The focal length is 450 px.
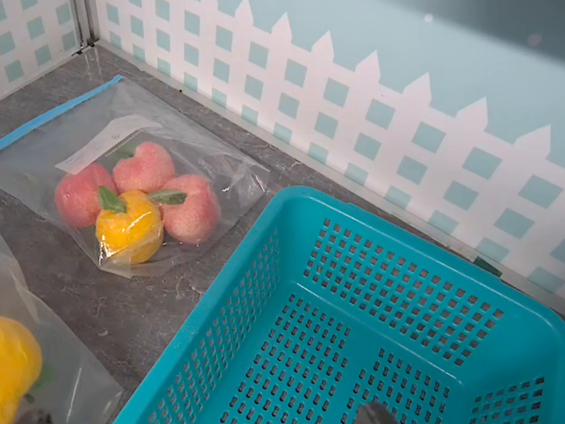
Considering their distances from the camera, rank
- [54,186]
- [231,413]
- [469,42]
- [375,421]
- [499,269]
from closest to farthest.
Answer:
1. [375,421]
2. [231,413]
3. [469,42]
4. [54,186]
5. [499,269]

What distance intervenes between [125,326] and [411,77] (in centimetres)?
40.9

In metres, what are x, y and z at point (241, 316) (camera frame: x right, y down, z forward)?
(-0.043, 0.092, 0.425)

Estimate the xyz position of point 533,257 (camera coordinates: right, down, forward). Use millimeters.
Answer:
(289, 48, 596)

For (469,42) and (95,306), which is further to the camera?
(469,42)

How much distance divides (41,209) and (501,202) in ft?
1.805

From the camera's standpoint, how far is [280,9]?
1.851ft

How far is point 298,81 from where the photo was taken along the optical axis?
2.014 feet

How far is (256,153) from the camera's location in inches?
24.74

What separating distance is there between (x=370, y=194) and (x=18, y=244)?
464 millimetres

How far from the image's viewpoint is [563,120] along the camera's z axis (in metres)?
0.492

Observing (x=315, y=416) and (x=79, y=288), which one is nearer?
(x=315, y=416)

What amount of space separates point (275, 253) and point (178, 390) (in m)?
0.165

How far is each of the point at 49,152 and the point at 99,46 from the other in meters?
0.258

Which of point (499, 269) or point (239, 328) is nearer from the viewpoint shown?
point (239, 328)

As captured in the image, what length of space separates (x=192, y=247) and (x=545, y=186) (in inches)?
15.24

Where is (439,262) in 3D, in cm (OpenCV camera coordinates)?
(13.5, 4.1, 43.5)

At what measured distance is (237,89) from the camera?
0.676m

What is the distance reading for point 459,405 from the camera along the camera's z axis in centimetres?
46.4

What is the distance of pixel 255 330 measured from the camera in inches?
18.25

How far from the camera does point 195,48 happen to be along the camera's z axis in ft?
2.210

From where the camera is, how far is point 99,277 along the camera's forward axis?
47.0cm

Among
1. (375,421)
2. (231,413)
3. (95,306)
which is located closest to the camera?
(375,421)
